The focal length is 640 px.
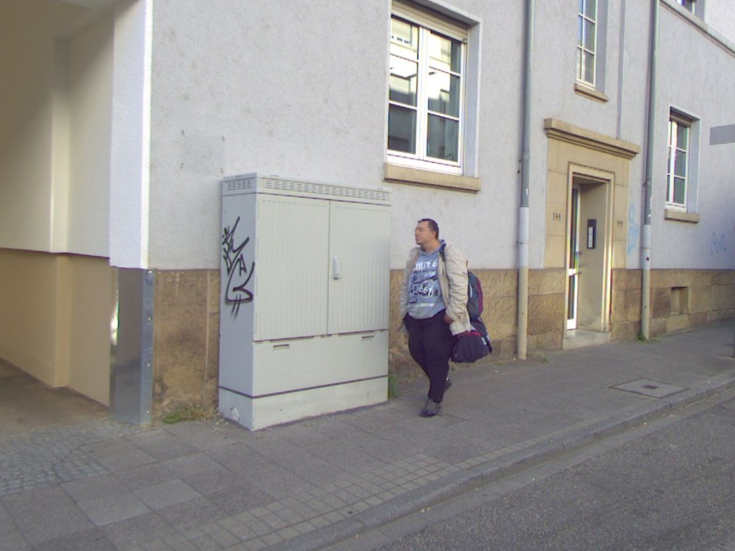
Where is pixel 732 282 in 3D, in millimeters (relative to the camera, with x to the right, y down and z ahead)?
(7609, 151, 13211)

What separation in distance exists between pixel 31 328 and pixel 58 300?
845 millimetres

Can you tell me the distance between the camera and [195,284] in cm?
497

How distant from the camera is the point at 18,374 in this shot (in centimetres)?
632

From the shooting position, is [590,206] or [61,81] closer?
[61,81]

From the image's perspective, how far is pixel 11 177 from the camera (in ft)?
22.1

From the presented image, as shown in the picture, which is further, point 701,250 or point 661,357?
point 701,250

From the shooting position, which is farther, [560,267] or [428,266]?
[560,267]

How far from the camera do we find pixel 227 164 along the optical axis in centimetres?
512

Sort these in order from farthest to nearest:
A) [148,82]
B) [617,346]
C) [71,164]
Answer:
[617,346] → [71,164] → [148,82]

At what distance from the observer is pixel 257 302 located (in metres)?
4.73

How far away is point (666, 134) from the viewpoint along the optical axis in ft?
35.2

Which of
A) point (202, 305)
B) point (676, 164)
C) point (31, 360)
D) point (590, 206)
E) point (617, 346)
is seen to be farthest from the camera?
point (676, 164)

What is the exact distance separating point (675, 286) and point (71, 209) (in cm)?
1018

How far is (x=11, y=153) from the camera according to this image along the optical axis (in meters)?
6.72

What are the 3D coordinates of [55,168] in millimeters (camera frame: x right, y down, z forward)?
(-2807, -935, 5819)

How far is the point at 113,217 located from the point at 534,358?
16.5 ft

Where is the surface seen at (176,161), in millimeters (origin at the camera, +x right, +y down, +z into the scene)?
(-1440, -831, 4849)

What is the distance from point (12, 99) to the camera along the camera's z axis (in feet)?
22.0

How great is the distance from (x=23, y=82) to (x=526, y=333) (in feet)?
20.1

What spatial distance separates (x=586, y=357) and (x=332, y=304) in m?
4.26

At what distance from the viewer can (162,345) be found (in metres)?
4.82

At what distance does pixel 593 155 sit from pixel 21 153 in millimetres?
7221
